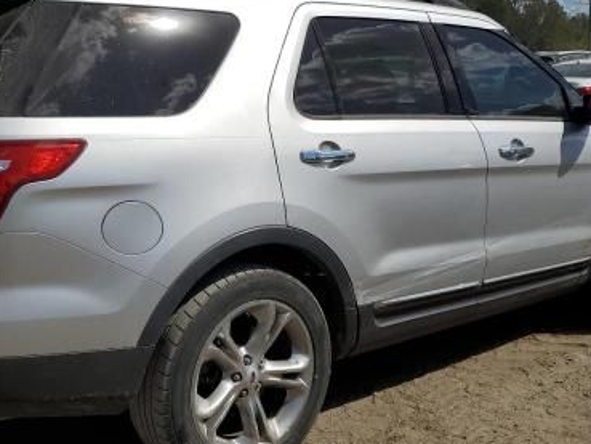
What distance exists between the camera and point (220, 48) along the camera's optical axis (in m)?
3.11

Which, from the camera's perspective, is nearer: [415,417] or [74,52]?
[74,52]

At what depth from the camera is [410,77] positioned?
12.5 ft

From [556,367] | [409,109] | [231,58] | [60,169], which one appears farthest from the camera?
[556,367]

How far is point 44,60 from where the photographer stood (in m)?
2.73

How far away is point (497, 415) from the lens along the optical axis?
153 inches

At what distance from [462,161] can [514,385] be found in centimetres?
115

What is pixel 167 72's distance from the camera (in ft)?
9.68

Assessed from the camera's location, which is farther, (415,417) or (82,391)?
(415,417)

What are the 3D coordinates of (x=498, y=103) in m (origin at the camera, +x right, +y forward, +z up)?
(0.95, 4.21, 0.55)

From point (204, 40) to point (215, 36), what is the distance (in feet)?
0.18

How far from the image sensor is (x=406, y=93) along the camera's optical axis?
12.3 ft

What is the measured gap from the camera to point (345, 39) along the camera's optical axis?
3554 millimetres

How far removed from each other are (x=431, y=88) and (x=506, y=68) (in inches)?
26.0

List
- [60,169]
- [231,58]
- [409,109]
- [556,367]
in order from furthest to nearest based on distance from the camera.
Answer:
[556,367] > [409,109] > [231,58] > [60,169]

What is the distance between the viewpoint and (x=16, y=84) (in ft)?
8.80

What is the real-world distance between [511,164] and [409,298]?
880 millimetres

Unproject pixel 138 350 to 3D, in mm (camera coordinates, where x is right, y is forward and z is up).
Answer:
(-495, 2795, -404)

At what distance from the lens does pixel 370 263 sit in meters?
3.49

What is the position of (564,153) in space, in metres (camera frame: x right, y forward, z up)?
(1.32, 4.46, 0.34)

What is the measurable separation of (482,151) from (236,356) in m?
1.54

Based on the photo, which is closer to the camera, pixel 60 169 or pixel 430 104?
pixel 60 169

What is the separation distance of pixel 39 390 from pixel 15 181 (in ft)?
2.13
